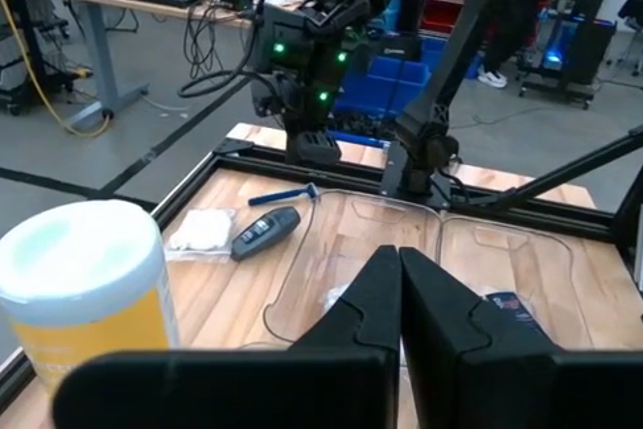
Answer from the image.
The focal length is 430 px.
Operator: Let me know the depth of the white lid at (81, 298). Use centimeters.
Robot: 27.5 centimeters.
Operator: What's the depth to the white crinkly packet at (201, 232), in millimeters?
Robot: 628 millimeters.
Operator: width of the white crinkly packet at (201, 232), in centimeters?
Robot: 7.9 centimeters.
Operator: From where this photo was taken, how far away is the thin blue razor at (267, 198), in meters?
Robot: 0.721 meters.
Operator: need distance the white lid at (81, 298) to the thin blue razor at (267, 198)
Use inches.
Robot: 17.8 inches.
